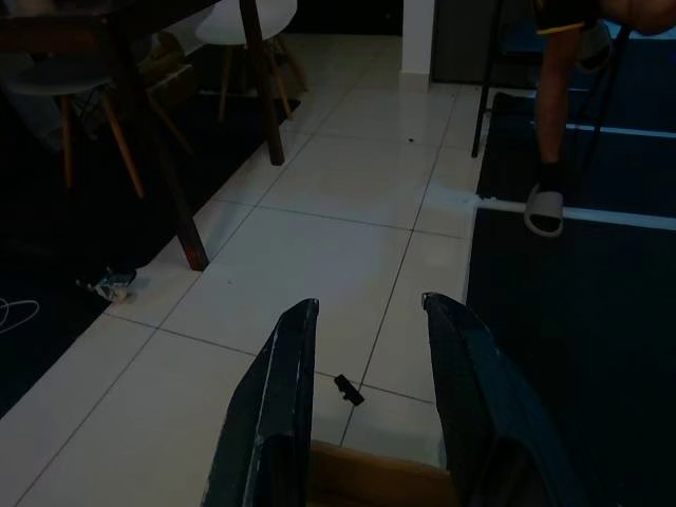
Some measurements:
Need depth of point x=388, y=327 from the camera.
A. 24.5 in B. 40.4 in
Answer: B.
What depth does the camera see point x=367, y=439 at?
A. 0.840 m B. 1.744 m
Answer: A.
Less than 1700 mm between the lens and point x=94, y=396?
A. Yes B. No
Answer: A.
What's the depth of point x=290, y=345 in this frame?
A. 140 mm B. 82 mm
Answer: B.
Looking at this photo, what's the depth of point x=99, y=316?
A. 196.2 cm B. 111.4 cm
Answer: B.
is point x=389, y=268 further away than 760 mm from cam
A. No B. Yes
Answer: B.
